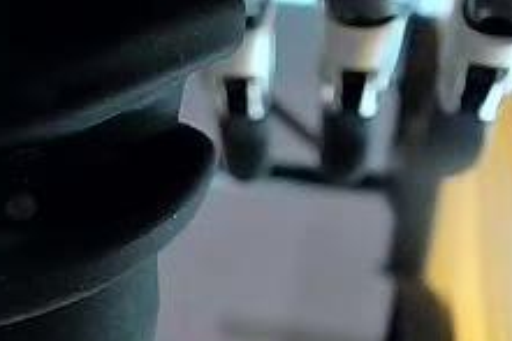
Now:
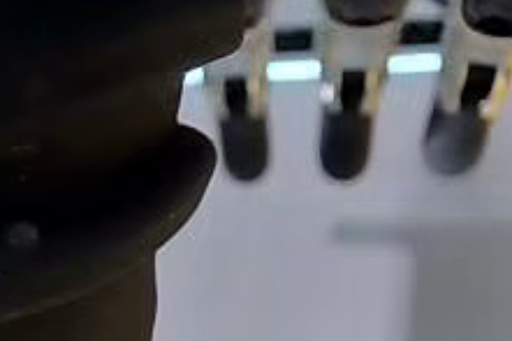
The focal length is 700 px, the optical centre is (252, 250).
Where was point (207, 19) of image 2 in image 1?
on the gripper
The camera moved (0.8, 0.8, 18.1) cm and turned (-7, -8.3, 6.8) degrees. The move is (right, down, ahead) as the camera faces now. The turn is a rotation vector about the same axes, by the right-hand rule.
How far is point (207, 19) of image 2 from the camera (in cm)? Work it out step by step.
In image 1: it moves with the camera, so can't triangulate
Estimated depth ≈ 6.5 cm
